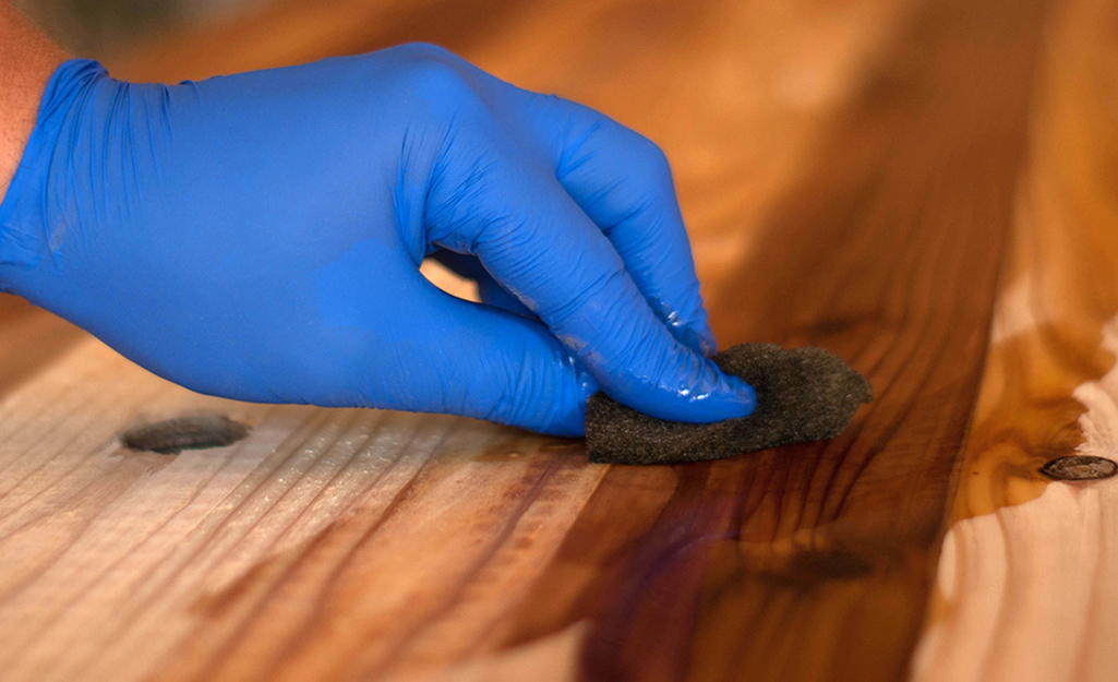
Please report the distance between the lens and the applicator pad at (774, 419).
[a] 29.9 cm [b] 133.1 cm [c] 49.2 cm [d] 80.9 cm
a
